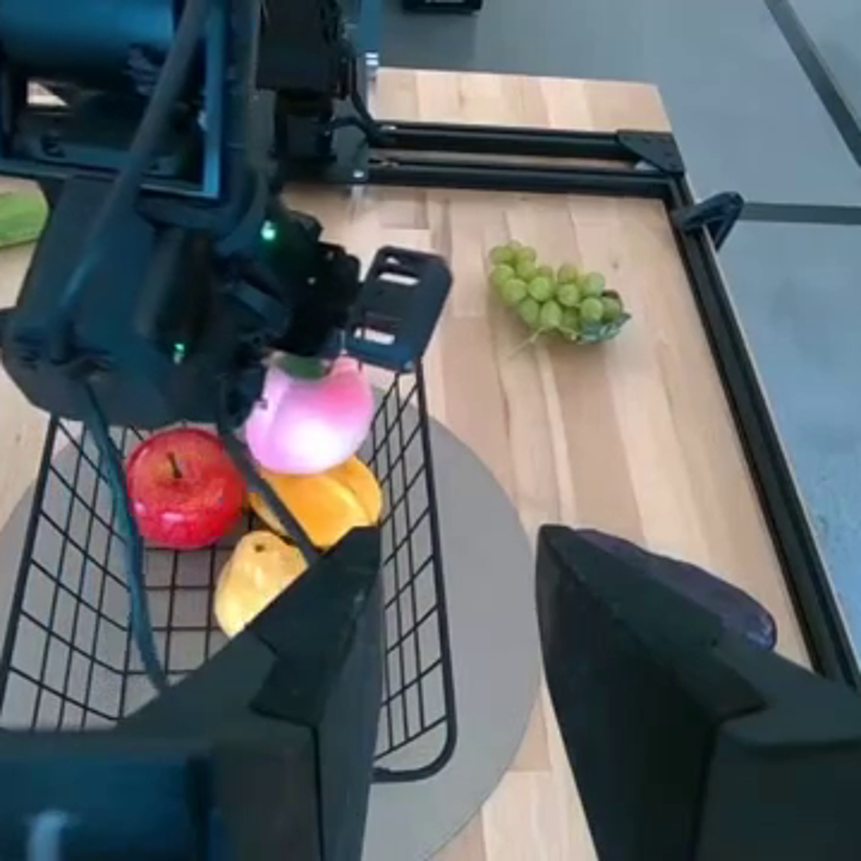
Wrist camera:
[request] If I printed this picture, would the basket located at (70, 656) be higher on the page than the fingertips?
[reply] No
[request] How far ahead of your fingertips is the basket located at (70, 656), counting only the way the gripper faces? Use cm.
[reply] 29.5 cm
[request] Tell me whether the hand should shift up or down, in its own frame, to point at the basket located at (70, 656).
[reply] Down
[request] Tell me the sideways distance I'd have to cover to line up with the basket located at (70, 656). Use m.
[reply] Left: 0.197 m
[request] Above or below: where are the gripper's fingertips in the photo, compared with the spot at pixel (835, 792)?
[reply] Above
